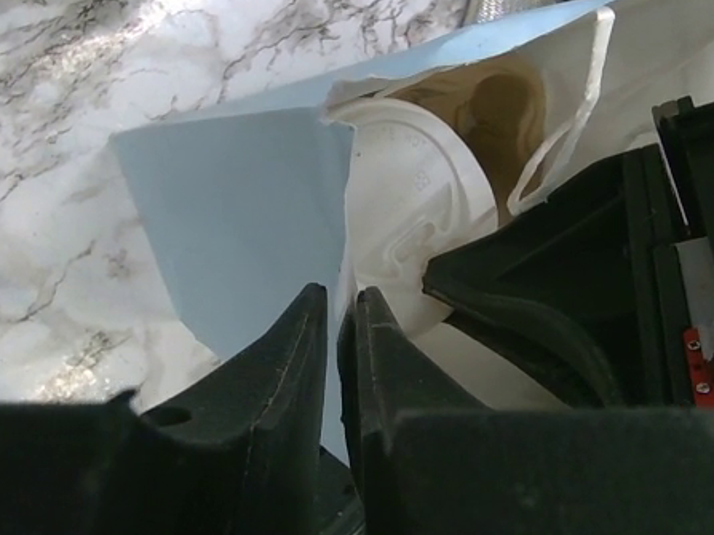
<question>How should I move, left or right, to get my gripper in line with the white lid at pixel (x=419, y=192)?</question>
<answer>right</answer>
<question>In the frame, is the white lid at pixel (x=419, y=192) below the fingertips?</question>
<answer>no</answer>
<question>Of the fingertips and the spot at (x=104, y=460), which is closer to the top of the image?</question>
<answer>the fingertips</answer>
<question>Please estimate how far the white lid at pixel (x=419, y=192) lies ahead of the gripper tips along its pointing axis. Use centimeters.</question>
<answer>6.9</answer>
